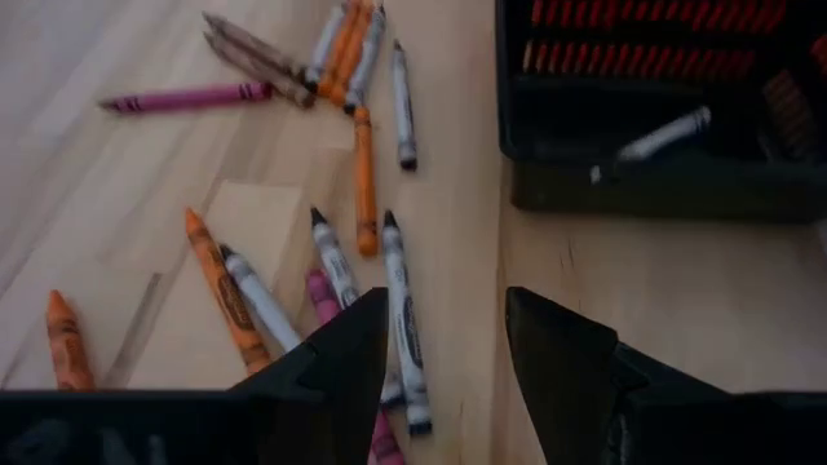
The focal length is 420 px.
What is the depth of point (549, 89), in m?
0.225
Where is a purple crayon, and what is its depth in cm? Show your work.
Position in the image: (213, 96)
Opposite edges: (103, 107), (271, 89)
Size in pixels = √((271 − 103)² + (107 − 89)²) = 169 px
True size ≈ 9.3 cm
Distance from the camera = focal length × true size / size in pixels = 420 × 9.3 / 169 = 23.1 cm
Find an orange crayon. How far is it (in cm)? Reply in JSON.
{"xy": [225, 291], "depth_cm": 16.9}
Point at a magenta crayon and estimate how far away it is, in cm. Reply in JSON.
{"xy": [323, 288], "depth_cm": 17.0}
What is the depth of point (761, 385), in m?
0.153
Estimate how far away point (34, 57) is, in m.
0.253
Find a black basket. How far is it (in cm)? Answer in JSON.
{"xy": [613, 65], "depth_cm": 22.0}
